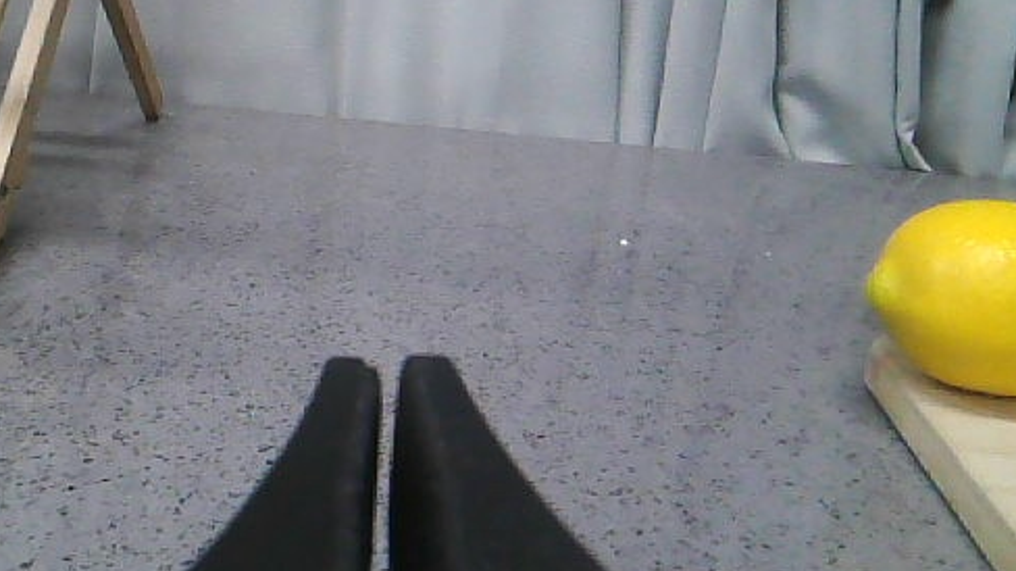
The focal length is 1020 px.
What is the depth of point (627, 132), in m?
0.724
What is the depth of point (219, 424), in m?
0.336
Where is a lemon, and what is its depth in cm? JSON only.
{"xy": [960, 284], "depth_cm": 32.8}
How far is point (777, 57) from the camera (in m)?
0.699
